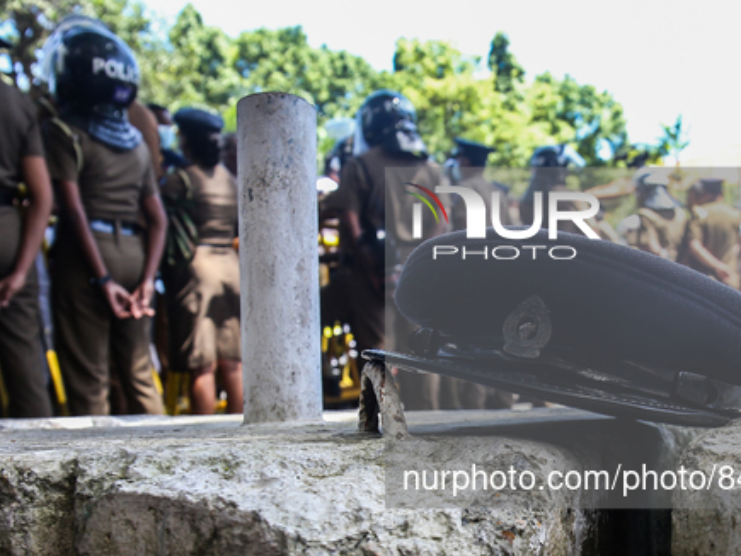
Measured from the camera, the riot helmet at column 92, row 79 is 9 ft away.
